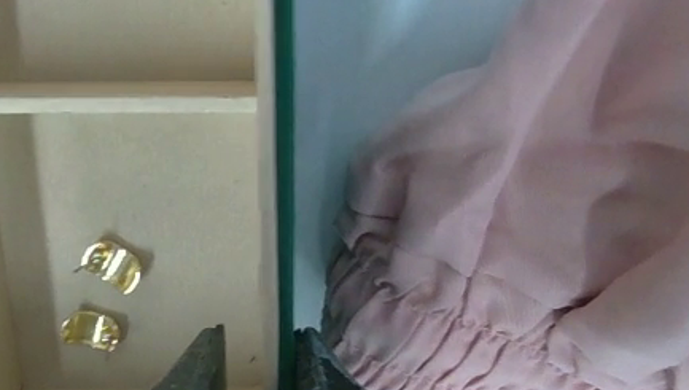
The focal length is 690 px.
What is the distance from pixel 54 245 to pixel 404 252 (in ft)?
0.284

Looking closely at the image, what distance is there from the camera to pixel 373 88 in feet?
0.547

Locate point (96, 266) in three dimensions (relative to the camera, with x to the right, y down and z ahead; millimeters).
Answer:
(-62, 18, 165)

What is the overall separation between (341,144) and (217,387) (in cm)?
7.5

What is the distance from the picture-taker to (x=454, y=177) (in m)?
0.133

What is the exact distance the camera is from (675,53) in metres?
0.119

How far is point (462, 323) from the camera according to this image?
149 millimetres

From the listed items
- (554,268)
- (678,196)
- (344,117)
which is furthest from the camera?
(344,117)

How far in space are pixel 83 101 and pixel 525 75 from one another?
0.080 meters

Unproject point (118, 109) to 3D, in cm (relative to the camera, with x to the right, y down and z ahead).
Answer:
(-4.2, -1.6, 12.5)

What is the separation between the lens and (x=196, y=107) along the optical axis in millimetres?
127

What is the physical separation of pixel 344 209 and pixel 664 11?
0.070 m

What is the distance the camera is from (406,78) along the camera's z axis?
0.167 metres

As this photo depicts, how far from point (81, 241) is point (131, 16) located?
0.181 ft

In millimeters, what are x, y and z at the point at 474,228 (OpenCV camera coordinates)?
(25, 7, 138)

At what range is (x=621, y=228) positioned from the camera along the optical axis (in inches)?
5.23

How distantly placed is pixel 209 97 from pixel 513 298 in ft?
0.244

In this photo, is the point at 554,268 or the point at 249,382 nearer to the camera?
the point at 554,268

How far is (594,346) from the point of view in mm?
140

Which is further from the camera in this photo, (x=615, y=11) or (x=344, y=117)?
(x=344, y=117)

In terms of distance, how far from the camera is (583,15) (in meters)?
0.127

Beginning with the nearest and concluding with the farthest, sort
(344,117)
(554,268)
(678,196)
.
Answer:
(678,196)
(554,268)
(344,117)

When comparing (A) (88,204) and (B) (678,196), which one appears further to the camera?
(A) (88,204)
